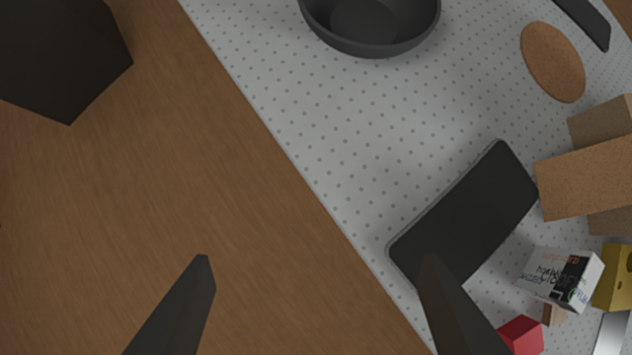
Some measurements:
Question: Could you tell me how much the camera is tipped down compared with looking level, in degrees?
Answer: 83

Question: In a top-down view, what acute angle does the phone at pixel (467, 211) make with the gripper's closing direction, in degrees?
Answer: 39

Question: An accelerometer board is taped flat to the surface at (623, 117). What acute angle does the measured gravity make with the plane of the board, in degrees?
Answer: 0

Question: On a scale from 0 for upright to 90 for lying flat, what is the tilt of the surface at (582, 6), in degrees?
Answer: 90

